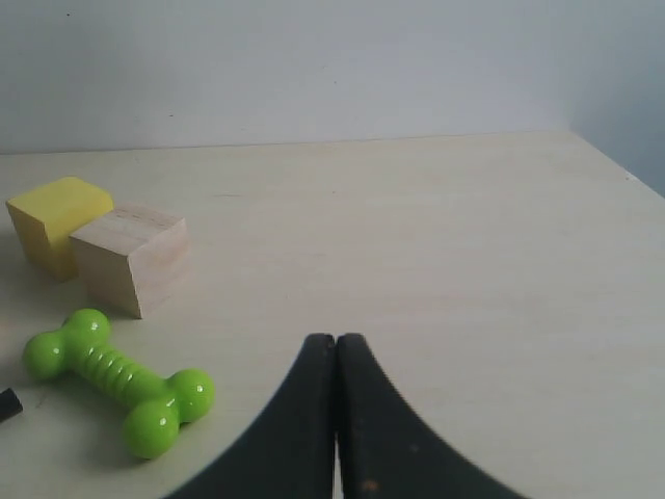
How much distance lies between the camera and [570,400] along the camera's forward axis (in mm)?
328

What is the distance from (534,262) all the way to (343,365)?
1.312 ft

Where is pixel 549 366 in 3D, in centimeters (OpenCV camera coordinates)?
(14.8, 9.4, 35.2)

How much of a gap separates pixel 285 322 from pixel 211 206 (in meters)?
0.206

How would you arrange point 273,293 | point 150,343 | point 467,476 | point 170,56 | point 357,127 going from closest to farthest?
1. point 467,476
2. point 150,343
3. point 273,293
4. point 170,56
5. point 357,127

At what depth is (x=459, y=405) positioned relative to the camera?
1.065 feet

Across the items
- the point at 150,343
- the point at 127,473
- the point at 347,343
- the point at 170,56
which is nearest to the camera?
the point at 347,343

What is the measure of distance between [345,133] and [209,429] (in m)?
0.471

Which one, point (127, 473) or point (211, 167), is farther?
point (211, 167)

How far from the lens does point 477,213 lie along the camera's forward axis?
1.740ft

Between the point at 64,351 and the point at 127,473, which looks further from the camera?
the point at 64,351

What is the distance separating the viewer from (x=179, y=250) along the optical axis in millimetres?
413

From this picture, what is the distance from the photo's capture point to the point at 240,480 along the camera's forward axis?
0.208 feet

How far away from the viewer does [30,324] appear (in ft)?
1.278

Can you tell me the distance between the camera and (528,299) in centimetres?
41.2

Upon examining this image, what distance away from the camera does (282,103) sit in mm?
669

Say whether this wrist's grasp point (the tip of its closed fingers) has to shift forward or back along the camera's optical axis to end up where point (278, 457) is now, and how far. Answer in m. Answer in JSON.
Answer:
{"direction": "back", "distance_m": 0.051}

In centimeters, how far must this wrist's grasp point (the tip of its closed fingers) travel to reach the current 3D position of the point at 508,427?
23.5

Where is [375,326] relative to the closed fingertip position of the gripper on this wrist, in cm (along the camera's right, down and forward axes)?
(3.2, 4.1, 26.6)

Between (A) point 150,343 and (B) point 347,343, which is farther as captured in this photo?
(A) point 150,343

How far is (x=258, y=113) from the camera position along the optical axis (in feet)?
2.213

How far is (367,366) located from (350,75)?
1.965ft

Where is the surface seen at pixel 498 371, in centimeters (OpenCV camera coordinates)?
(11.3, 9.7, 34.9)

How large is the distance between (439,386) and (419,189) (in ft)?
0.927

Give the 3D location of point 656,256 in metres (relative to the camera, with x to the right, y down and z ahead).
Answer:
(0.292, 0.025, 0.464)

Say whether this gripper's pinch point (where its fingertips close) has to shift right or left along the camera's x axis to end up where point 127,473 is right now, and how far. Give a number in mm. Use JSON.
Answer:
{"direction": "left", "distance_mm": 115}

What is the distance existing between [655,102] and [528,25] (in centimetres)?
23.1
